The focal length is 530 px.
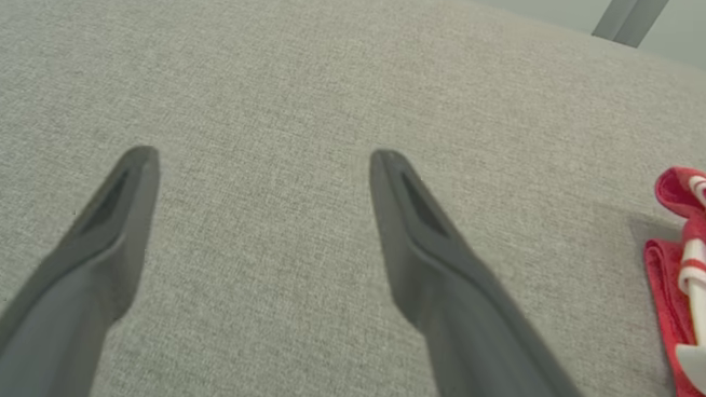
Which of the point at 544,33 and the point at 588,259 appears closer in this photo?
the point at 588,259

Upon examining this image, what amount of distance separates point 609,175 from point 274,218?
188 mm

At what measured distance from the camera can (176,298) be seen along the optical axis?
0.197 metres

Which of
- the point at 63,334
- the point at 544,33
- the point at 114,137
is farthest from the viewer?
the point at 544,33

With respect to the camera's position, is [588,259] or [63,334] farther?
[588,259]

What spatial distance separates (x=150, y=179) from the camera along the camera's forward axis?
0.300ft

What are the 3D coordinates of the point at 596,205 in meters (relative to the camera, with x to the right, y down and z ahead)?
(0.118, 0.002, 0.289)

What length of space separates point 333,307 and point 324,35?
0.203 m

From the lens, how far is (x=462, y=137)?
0.988ft

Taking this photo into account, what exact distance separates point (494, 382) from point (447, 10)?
41.2 centimetres

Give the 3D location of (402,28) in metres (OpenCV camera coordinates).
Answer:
(0.036, -0.123, 0.384)

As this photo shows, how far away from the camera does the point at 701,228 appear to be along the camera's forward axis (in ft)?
0.816

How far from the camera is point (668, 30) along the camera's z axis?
803 millimetres

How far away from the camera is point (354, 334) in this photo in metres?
0.209

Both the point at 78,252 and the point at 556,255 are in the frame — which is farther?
the point at 556,255

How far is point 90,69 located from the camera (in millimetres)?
263

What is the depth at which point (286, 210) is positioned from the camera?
23.5 centimetres

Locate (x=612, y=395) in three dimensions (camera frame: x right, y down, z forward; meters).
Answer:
(0.094, 0.072, 0.222)

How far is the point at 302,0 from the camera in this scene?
380 mm

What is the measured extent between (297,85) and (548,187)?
141 millimetres

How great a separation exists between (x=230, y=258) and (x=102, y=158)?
7.9 cm

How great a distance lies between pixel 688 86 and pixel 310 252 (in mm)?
357

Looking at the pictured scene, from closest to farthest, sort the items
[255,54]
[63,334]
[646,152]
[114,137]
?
[63,334] < [114,137] < [255,54] < [646,152]
